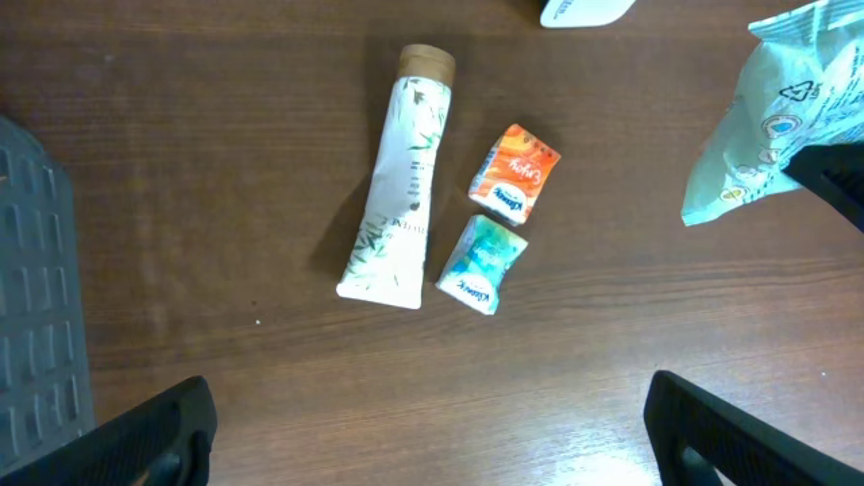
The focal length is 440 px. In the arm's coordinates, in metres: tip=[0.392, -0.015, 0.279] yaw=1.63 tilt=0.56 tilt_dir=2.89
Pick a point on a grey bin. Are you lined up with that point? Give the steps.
Grey bin: pixel (46, 400)
Going straight down, the gripper lands at: (365, 307)
Error right in the image: about -0.194 m
Error up in the image: about -0.052 m
Image right, in the arm's axes = (cos(yaw), sin(yaw)) = (cos(1.63), sin(1.63)) = (-0.059, 0.998)
Image up, in the arm's axes = (-sin(yaw), cos(yaw)) = (-0.998, -0.059)
Move = error right * image right + error up * image up = -0.194 * (-0.059, 0.998) + (-0.052) * (-0.998, -0.059) = (0.063, -0.191) m
Target = tip + move = (0.392, -0.015) + (0.063, -0.191) = (0.455, -0.206) m
Length of the move = sqrt(0.063^2 + (-0.191)^2) = 0.201 m
Lined up (within 0.02 m)? 0.201 >= 0.02, so no
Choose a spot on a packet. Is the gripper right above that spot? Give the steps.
Packet: pixel (488, 251)
Going straight down, the gripper lands at: (365, 307)
Error right in the image: about 0.097 m
Error up in the image: about 0.048 m
Image right, in the arm's axes = (cos(yaw), sin(yaw)) = (cos(1.63), sin(1.63)) = (-0.059, 0.998)
Image up, in the arm's axes = (-sin(yaw), cos(yaw)) = (-0.998, -0.059)
Move = error right * image right + error up * image up = 0.097 * (-0.059, 0.998) + 0.048 * (-0.998, -0.059) = (-0.054, 0.094) m
Target = tip + move = (0.392, -0.015) + (-0.054, 0.094) = (0.338, 0.079) m
Length of the move = sqrt((-0.054)^2 + 0.094^2) = 0.108 m
Lined up (within 0.02 m)? 0.108 >= 0.02, so no
